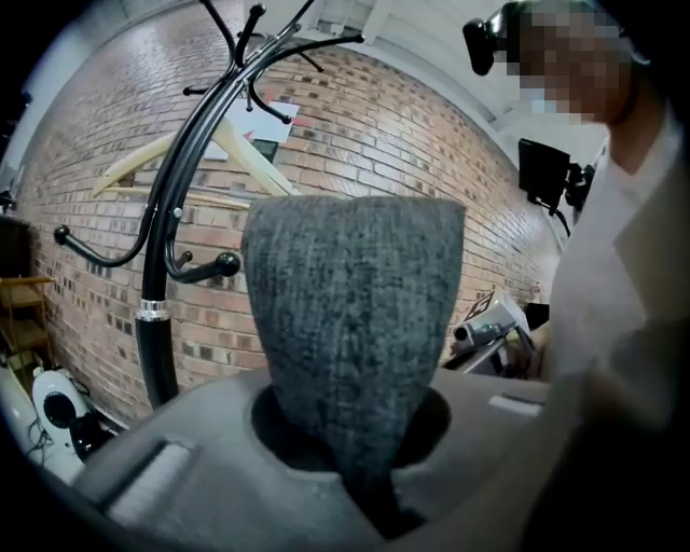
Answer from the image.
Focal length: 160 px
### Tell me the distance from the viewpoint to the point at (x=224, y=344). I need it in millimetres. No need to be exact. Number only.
407

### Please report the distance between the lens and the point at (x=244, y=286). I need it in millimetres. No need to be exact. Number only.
424

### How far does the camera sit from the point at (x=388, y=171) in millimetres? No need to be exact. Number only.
555

